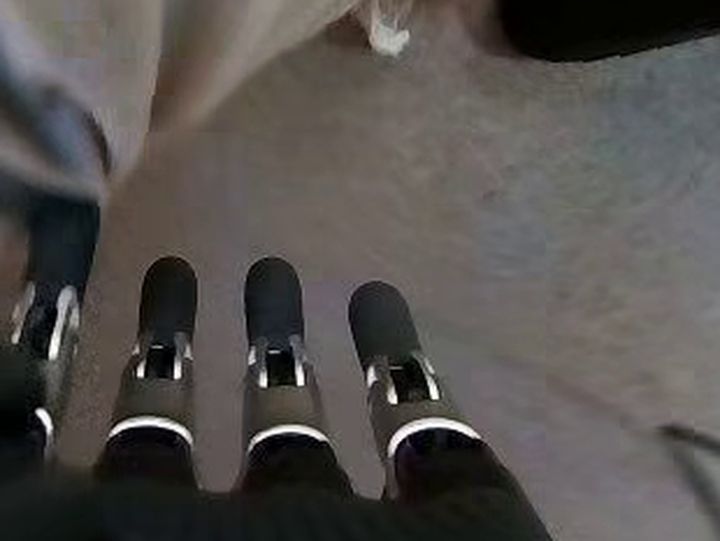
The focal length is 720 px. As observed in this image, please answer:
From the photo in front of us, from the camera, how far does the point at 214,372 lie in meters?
0.558

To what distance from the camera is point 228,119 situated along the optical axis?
0.458 meters

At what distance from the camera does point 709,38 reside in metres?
0.421

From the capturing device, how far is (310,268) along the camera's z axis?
50.9 cm

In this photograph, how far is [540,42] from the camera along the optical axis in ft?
1.348
